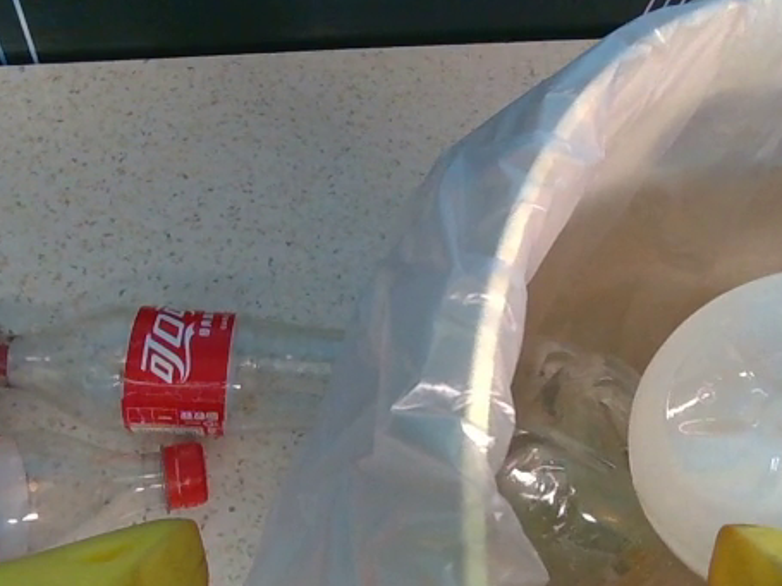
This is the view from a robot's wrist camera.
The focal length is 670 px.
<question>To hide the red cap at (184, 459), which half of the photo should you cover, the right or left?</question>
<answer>Left</answer>
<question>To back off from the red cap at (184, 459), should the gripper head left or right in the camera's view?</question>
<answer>Right</answer>
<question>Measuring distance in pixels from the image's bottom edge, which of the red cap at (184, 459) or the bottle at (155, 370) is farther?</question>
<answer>The bottle</answer>
